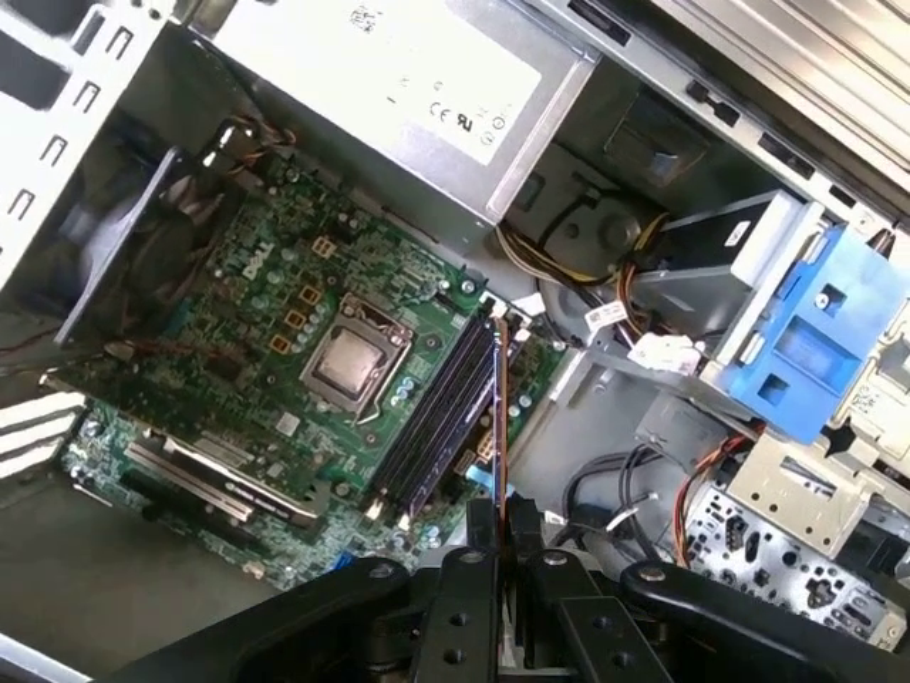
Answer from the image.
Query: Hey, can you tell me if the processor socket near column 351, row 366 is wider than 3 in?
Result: No
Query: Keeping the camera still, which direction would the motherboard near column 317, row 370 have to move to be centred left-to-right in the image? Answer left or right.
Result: Right
